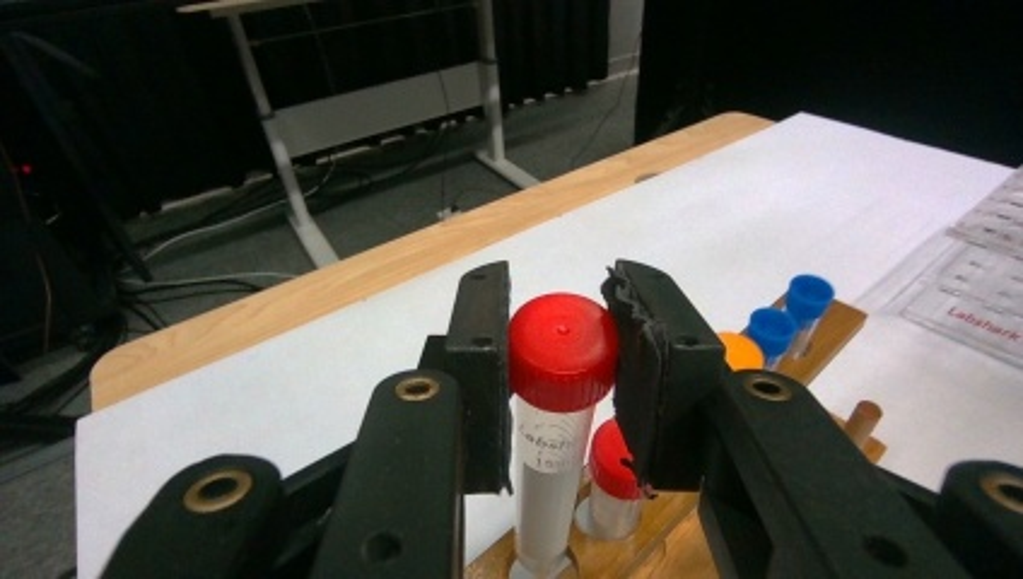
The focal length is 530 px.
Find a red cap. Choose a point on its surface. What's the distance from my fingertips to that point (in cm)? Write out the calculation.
Where the fingertips would meet: at (556, 325), depth ~ 11.4 cm
Red cap: at (563, 336), depth ~ 9.4 cm
Forward = object depth - fingertip depth = 9.4 - 11.4 = -2.0 cm
Right of the fingertips ~ 0.0 cm
Down from the fingertips ~ 0.1 cm
Distance = sqrt(forward**2 + right**2 + down**2) = sqrt((-2.0)**2 + 0.0**2 + 0.1**2) = 2.0 cm
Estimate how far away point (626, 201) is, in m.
0.52
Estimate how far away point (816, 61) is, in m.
1.13
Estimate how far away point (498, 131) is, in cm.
190.8
